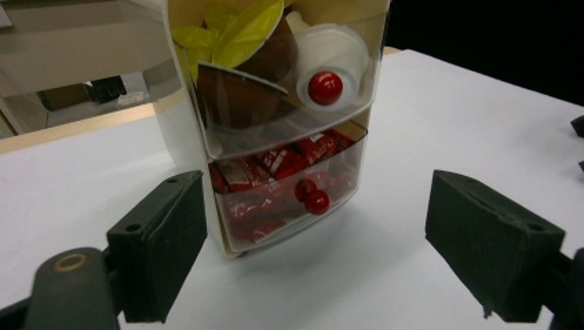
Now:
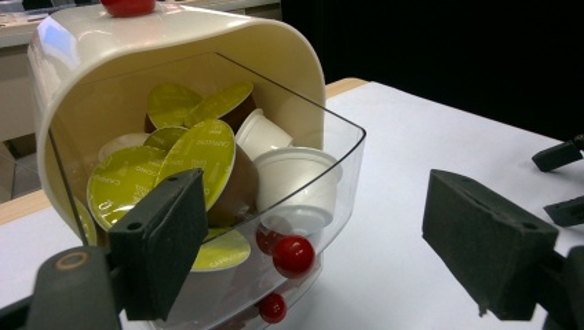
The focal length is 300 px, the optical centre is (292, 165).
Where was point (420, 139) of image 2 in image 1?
[455, 101]
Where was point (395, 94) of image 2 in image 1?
[431, 62]
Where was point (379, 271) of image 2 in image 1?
[409, 202]
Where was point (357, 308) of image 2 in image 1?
[387, 229]
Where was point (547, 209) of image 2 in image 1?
[581, 164]
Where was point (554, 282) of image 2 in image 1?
on the gripper
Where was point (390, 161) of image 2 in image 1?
[423, 117]
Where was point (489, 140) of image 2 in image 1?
[526, 107]
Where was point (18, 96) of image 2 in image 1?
[55, 49]
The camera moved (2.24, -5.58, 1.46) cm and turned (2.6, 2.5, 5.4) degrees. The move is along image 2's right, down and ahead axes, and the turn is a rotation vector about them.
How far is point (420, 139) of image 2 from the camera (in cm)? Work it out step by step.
Same point in image 1: (455, 101)
Lens distortion: small
Without the rotation = (455, 101) rotated by (-2.6, -2.5, -5.4) degrees = (431, 102)
Disparity in y = 102 - 139 = -37 px
Pixels from centre = 102 - 165 = -63 px
Depth = (focal length · move down - pixels from centre · move ahead) / disparity = (300 · (-5.58) - (-63) · 1.46) / (-37) = (-1674 - (-91.98)) / (-37) = -1582.02 / (-37) = 42.8 cm
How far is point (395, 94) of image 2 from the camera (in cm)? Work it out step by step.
Same point in image 1: (431, 62)
Lens distortion: small
Without the rotation = (431, 62) rotated by (-2.6, -2.5, -5.4) degrees = (404, 67)
Disparity in y = 67 - 94 = -27 px
Pixels from centre = 67 - 165 = -98 px
Depth = (focal length · move down - pixels from centre · move ahead) / disparity = (300 · (-5.58) - (-98) · 1.46) / (-27) = (-1674 - (-143.08)) / (-27) = -1530.92 / (-27) = 56.7 cm
